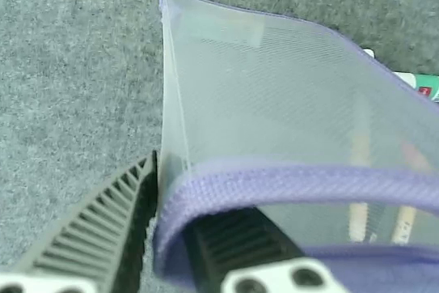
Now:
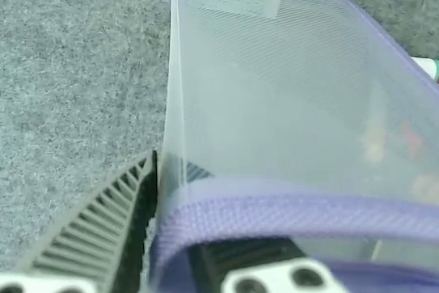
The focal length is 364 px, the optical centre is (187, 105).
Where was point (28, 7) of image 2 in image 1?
[33, 28]
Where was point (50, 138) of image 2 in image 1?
[52, 152]
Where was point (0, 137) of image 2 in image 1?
[5, 151]
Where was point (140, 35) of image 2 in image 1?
[137, 53]
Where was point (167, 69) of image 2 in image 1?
[163, 82]
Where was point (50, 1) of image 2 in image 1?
[53, 22]
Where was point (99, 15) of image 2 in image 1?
[100, 35]
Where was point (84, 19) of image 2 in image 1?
[85, 39]
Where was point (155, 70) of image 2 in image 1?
[152, 86]
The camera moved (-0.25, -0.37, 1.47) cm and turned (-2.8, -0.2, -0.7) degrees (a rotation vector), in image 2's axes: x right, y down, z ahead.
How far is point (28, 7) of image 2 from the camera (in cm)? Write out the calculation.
Match in image 1: (33, 28)
Lens distortion: small
With the camera's turn undone = (33, 28) rotated by (2.8, 0.2, 0.7) degrees = (34, 7)
Shift in x = 34 - 28 = 6 px, too small to triangulate
Estimated depth: about 25.8 cm
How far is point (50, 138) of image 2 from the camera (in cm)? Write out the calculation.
Match in image 1: (52, 152)
Lens distortion: small
With the camera's turn undone = (52, 152) rotated by (2.8, 0.2, 0.7) degrees = (54, 132)
Shift in y = 132 - 138 = -6 px, too small to triangulate
Estimated depth: about 26.1 cm
